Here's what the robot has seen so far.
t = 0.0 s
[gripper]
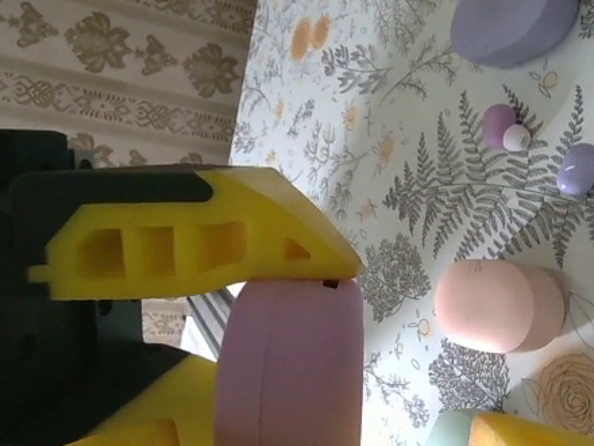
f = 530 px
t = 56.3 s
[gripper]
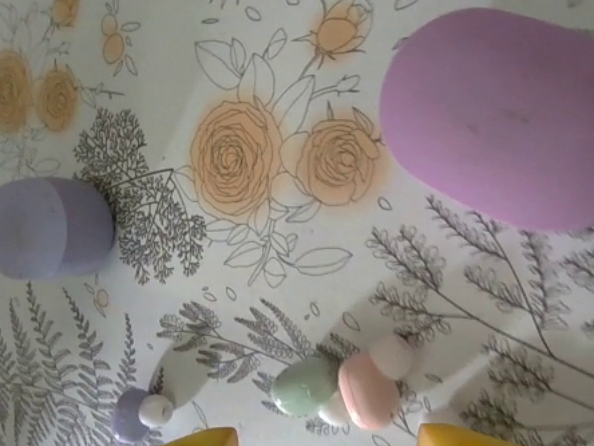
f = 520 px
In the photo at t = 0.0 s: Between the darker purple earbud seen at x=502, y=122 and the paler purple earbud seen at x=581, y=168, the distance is 5.2 cm.
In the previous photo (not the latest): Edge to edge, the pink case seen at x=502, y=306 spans 3.9 cm.
